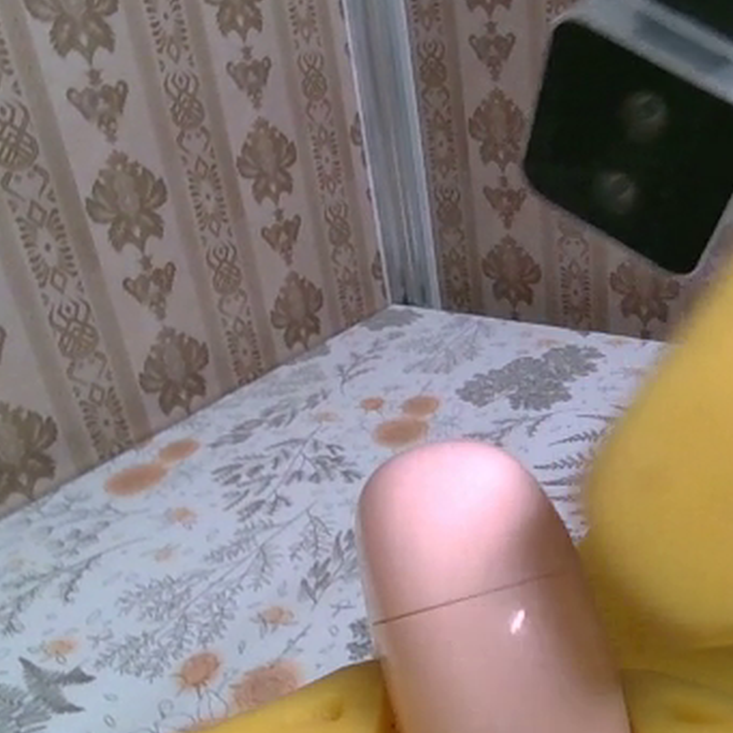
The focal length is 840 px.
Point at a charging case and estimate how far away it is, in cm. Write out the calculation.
Position in the image: (493, 671)
Endpoints: (392, 704), (609, 644)
Apparent span = sqrt((609 - 392)**2 + (704 - 644)**2) = 225 px
Physical span ~ 2.0 cm
Distance = focal length * physical span / apparent span = 840 * 2.0 / 225 = 7.5 cm
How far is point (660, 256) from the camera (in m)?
0.16
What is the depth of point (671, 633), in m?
0.06
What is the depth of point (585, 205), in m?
0.16
